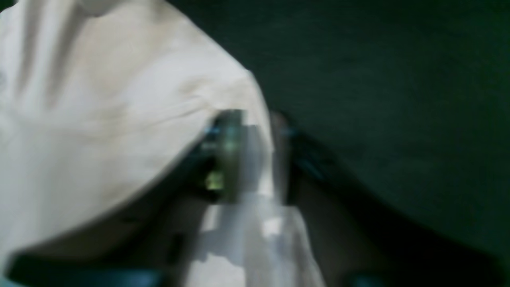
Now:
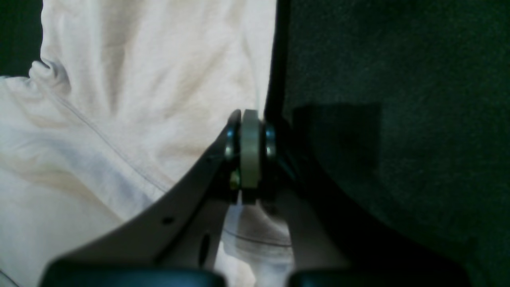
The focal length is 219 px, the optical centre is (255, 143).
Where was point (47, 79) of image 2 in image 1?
out of view
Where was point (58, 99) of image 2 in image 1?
out of view
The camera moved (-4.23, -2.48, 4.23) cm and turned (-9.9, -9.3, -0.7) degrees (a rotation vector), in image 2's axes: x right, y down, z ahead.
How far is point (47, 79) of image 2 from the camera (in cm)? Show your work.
In image 1: out of view, so can't triangulate
Depth ~ 14.5 cm
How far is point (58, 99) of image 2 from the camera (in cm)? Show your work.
In image 1: out of view, so can't triangulate
Depth ~ 14.8 cm
